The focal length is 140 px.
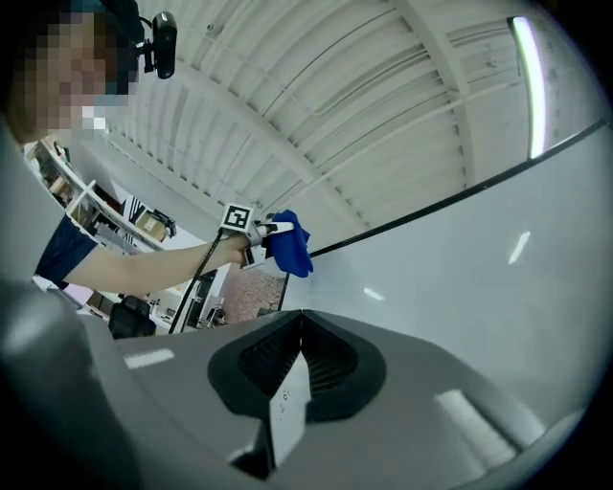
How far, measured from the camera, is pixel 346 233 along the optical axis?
214.8 centimetres

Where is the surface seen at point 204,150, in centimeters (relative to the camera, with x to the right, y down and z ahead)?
(-117.1, -110.9, 138.1)

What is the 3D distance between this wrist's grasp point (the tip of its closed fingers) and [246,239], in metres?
0.27

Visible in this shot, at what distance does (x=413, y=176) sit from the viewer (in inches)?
48.61

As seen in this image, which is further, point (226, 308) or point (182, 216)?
point (226, 308)

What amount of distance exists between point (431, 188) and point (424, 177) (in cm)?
18.5

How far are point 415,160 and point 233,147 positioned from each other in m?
1.89

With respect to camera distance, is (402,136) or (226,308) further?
(226,308)

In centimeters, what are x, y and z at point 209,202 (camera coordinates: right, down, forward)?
(-148.1, -64.9, 205.2)

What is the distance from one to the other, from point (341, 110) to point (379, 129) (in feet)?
1.20

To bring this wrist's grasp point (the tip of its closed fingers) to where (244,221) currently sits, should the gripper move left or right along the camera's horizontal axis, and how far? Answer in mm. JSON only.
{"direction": "left", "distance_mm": 128}

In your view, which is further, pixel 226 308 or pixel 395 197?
pixel 226 308

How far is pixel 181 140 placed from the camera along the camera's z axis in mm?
1242

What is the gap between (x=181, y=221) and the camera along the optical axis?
2091mm

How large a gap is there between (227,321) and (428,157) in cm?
573.8

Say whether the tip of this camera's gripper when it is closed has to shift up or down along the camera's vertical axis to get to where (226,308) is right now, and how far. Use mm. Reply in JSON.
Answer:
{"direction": "down", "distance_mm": 2230}

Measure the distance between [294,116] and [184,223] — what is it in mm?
2386

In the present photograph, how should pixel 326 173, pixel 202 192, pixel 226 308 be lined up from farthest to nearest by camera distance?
pixel 226 308 > pixel 202 192 > pixel 326 173

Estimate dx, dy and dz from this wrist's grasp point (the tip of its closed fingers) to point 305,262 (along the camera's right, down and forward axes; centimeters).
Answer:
(1.5, 0.4, 31.3)

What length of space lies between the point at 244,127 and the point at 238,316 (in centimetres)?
433.9

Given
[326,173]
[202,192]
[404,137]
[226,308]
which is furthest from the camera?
[226,308]

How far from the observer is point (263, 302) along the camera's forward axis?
3.28 metres

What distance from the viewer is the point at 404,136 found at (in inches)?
37.58

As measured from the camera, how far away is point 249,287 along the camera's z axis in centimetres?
409.1

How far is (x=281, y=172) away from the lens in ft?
5.05

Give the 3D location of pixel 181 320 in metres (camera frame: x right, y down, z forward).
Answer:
(-2.513, 1.608, 2.308)

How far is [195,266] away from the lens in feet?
0.89
